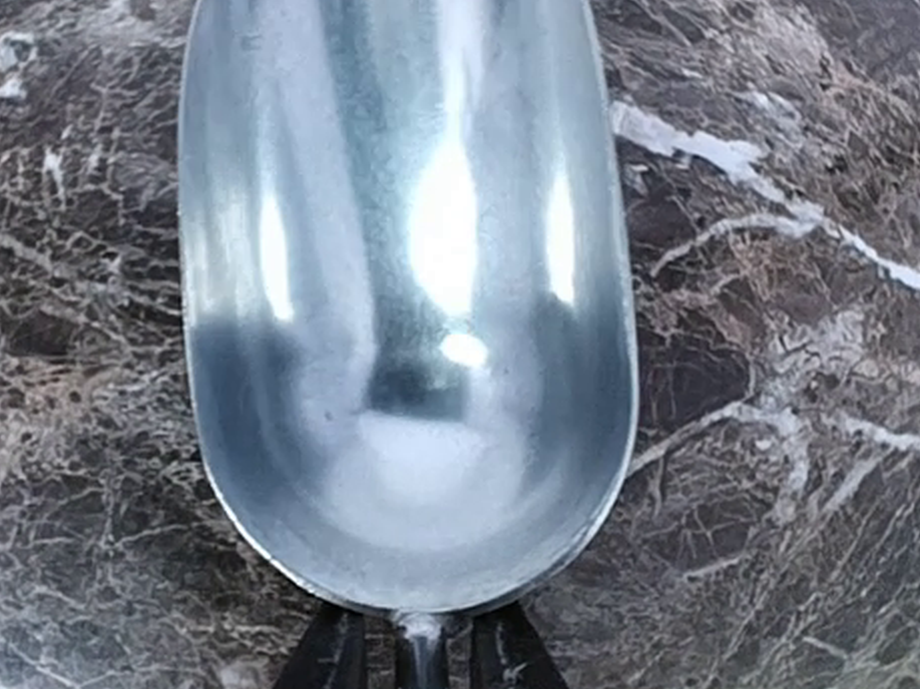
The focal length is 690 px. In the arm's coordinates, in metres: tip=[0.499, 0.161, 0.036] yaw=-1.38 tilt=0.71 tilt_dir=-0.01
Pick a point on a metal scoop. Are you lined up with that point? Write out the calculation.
Metal scoop: pixel (409, 325)
Going straight down, the gripper lands at: (418, 620)
Gap right in the picture ≈ -0.001 m
Gap up in the picture ≈ 0.045 m
Picture right, in the arm's axes = (cos(yaw), sin(yaw)) = (cos(-1.38), sin(-1.38)) = (0.190, -0.982)
Picture up, in the arm's axes = (-sin(yaw), cos(yaw)) = (0.982, 0.190)
Move = gap right * picture right + gap up * picture up = -0.001 * (0.190, -0.982) + 0.045 * (0.982, 0.190) = (0.044, 0.010) m
Goal = tip + move = (0.499, 0.161) + (0.044, 0.010) = (0.543, 0.171) m
Distance to move = sqrt(0.044^2 + 0.010^2) = 0.045 m
Lined up (within 0.02 m)? 0.045 >= 0.02, so no
